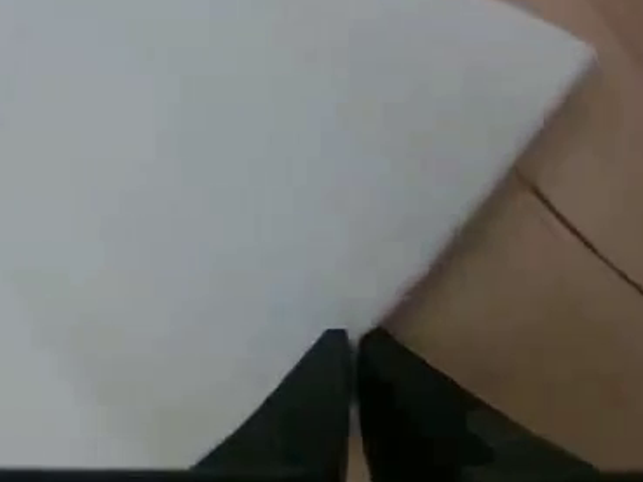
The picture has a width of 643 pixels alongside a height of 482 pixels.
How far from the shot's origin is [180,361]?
122 millimetres

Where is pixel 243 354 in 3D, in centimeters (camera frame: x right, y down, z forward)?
(-1.6, 2.3, 11.6)

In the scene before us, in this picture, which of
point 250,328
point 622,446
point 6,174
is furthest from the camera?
point 6,174

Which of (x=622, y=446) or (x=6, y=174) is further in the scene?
(x=6, y=174)

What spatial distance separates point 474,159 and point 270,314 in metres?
0.049

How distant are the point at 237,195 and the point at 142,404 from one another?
0.173 ft

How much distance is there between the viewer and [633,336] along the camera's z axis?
87 mm

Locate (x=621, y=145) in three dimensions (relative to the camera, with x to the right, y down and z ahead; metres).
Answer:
(0.045, -0.015, 0.088)

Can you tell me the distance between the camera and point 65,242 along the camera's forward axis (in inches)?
5.36

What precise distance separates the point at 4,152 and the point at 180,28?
2.44 inches

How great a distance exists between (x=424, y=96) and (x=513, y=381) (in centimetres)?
5.1

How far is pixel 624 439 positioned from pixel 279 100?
0.276 feet

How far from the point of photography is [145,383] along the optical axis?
0.412 ft

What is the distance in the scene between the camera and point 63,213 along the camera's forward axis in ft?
0.448

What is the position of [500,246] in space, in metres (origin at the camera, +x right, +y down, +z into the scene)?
(0.030, 0.001, 0.095)

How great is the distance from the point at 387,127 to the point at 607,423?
2.39 inches

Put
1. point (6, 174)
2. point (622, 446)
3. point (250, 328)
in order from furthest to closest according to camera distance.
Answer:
point (6, 174)
point (250, 328)
point (622, 446)

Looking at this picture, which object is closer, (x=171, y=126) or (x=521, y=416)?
(x=521, y=416)

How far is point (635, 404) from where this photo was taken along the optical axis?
0.086 m

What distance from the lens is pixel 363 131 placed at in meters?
0.107

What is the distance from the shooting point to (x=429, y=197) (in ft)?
0.332

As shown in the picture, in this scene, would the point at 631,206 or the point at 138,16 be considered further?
the point at 138,16

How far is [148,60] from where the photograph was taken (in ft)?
0.416
